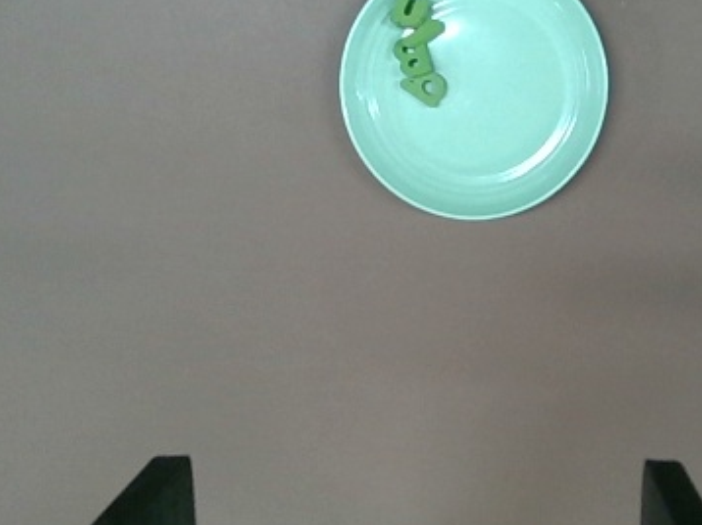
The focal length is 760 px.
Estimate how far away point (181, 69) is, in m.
0.605
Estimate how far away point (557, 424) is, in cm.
64.4
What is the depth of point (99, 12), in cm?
60.1
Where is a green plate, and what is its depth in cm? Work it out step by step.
Location: (512, 128)
Endpoints: (340, 84), (606, 84)
Apparent span = 606 - 340 = 266 px
Actual span: about 20.0 cm
Distance = focal length * actual span / apparent span = 760 * 20.0 / 266 = 57.1 cm
